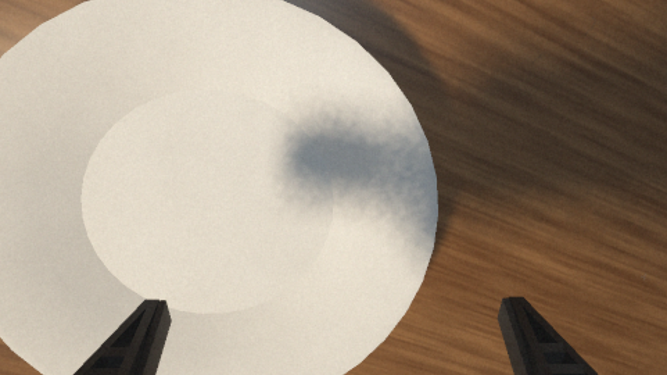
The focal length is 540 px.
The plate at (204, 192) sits sixty-nine millimetres from the gripper's fingertips.
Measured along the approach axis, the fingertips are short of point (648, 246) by sixty-six millimetres.
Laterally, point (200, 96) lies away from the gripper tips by forty-one millimetres to the left.
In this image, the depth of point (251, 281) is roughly one hundred eighty-six millimetres.
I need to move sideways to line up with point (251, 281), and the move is twenty-nine millimetres to the left.
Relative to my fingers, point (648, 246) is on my right.
